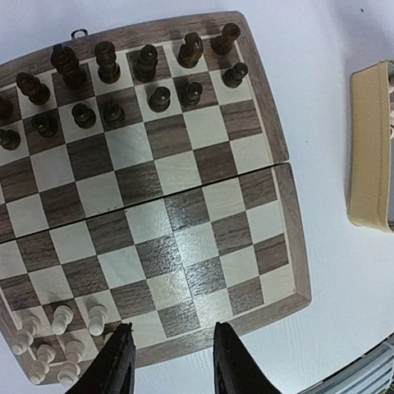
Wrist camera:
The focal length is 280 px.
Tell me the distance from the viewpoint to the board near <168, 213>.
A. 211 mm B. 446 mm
A
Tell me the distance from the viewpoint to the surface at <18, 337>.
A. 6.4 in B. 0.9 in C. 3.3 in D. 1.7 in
A
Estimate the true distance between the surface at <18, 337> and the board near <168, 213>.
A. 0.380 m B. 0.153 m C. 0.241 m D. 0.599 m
B
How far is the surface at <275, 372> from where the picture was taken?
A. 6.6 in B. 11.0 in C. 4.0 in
B
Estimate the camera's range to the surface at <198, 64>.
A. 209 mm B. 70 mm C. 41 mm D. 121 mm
A
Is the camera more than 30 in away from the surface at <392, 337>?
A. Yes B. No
B
